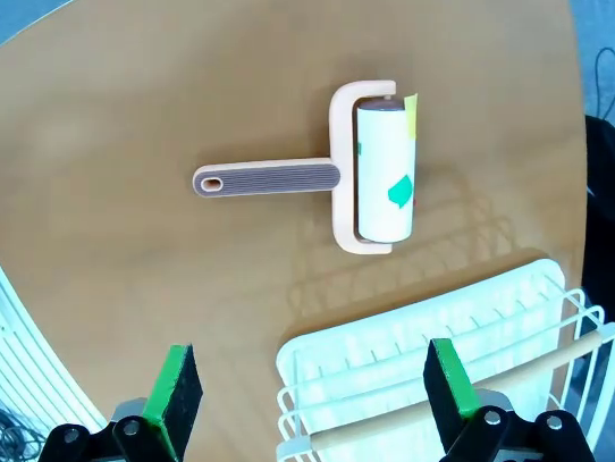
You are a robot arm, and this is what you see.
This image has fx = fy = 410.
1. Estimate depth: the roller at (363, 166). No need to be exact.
0.29 meters
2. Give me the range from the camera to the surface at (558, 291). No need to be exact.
0.39 meters
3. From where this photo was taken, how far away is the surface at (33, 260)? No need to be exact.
0.33 meters
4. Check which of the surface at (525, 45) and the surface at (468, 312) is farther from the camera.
The surface at (468, 312)
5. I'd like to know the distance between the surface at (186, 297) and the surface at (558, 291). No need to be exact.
0.38 meters
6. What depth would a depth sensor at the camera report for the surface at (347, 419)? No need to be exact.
0.44 meters
